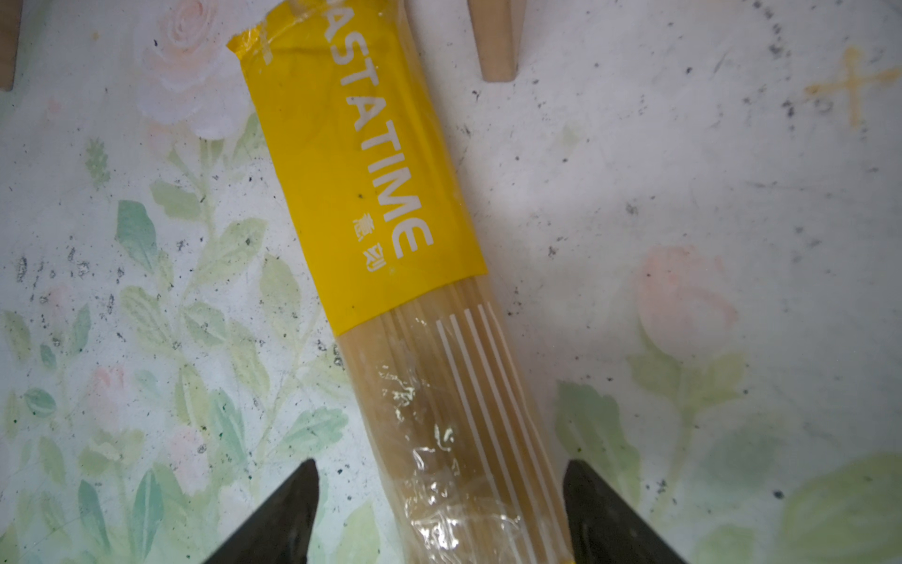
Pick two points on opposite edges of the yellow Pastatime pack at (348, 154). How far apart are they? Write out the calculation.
Actual size ≈ 7.7 cm
Opposite edges: (279, 179), (438, 122)
Size in pixels = √((438 - 279)² + (179 - 122)²) = 169 px
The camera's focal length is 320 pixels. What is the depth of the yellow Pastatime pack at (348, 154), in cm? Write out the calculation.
Distance = focal length · actual size / size in pixels = 320 · 7.7 / 169 = 14.6 cm
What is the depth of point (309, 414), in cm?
17.1
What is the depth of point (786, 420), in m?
0.117
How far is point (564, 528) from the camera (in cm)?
11.0
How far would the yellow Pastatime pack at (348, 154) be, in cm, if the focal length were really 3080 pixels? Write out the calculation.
Distance = focal length · actual size / size in pixels = 3080 · 7.7 / 169 = 140.3 cm
